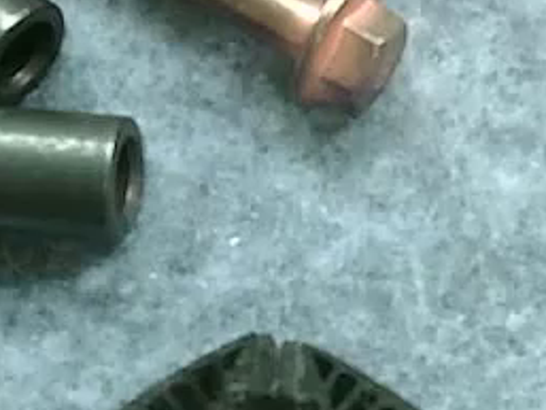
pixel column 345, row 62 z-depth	130 millimeters.
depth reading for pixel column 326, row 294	140 millimeters.
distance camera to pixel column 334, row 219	141 millimeters.
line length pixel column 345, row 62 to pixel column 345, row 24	5 millimeters.
